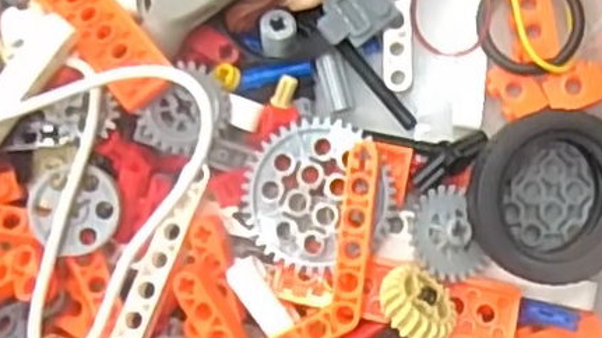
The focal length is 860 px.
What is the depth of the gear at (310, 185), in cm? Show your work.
Endpoints: (315, 118), (278, 262)
True size ≈ 4.0 cm
Size in the image = √((315 - 278)² + (262 - 118)²) = 149 px
Distance from the camera = focal length · true size / size in the image = 860 · 4.0 / 149 = 23.1 cm
